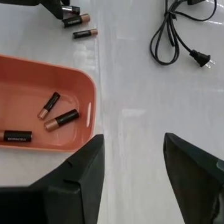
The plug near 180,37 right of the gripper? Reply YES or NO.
YES

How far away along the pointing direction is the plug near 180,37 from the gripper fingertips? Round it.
0.32 meters forward.

